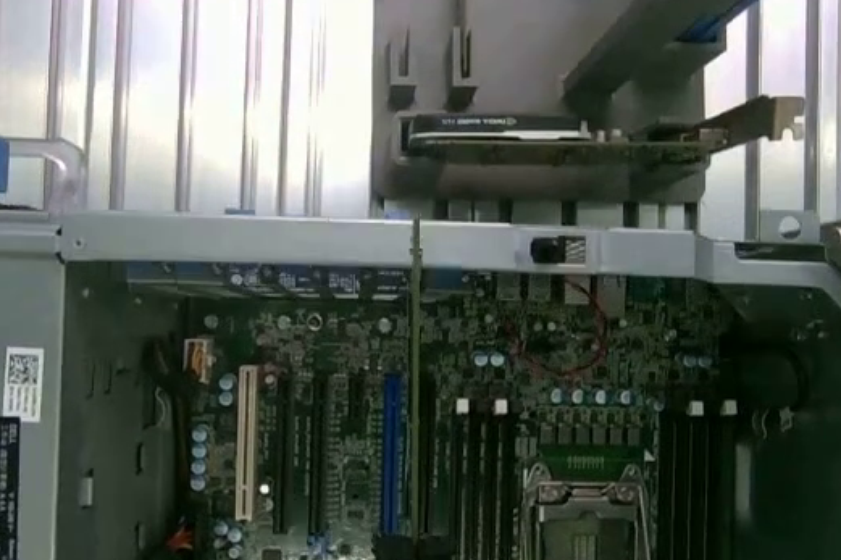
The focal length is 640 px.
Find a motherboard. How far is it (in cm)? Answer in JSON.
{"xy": [497, 433], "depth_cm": 37.0}
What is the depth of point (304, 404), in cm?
36.7
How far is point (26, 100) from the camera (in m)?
0.381
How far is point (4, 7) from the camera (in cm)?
38.2
